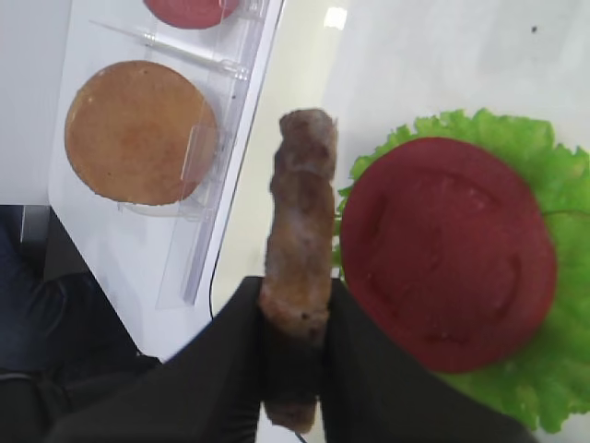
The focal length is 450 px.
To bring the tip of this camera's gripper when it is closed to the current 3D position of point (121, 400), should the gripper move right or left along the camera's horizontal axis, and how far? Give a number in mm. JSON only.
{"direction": "left", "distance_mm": 24}

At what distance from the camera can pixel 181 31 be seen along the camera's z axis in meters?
0.372

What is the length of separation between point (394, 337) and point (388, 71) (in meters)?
0.121

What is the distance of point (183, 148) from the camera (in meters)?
0.304

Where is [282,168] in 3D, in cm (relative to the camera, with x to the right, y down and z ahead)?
(-0.4, -0.9, 10.6)

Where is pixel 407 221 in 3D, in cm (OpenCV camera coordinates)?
(4.1, 0.5, 16.9)

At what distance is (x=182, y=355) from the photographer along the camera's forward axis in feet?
0.256

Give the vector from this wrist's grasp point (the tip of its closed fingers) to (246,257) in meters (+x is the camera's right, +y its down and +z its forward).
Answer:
(-0.032, 0.006, 0.160)

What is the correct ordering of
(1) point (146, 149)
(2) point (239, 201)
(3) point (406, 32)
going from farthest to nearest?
(1) point (146, 149) > (2) point (239, 201) > (3) point (406, 32)

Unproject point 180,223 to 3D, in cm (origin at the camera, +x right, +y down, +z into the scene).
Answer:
(-9.1, 1.3, 35.0)

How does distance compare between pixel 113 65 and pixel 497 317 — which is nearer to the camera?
pixel 497 317

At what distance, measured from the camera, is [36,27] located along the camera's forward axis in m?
0.606

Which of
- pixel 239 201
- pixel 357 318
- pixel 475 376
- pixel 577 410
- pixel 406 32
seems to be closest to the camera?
pixel 357 318

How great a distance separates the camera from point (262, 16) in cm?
29.4

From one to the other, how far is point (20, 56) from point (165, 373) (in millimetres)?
681

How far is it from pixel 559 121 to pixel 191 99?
0.218 metres

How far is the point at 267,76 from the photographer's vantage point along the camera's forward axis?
24.7 cm

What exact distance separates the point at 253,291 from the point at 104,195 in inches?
8.52

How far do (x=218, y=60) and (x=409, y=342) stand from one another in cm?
24.3

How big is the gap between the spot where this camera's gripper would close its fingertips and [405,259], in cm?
6.4

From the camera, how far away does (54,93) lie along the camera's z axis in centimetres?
64.8

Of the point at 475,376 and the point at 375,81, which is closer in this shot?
the point at 475,376

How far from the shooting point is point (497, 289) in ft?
0.485

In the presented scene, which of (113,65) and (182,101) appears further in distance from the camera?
(182,101)

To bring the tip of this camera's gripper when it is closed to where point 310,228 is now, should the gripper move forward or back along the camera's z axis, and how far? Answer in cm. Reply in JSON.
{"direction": "back", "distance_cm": 2.6}

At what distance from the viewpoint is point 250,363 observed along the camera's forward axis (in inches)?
3.39
